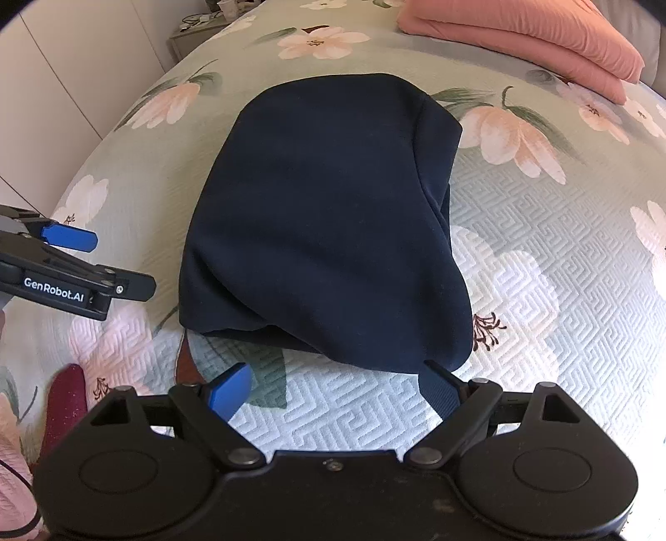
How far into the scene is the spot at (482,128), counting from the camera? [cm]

35.1 centimetres

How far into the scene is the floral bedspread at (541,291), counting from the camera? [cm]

25.7 centimetres

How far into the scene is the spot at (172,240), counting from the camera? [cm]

30.4 centimetres

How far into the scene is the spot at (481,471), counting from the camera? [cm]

4.8 centimetres

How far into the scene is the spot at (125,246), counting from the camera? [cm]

31.0 centimetres

